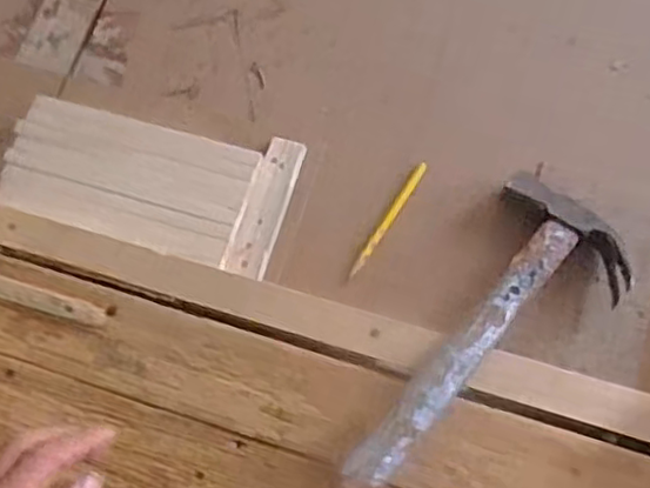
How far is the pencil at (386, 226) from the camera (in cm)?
62.0
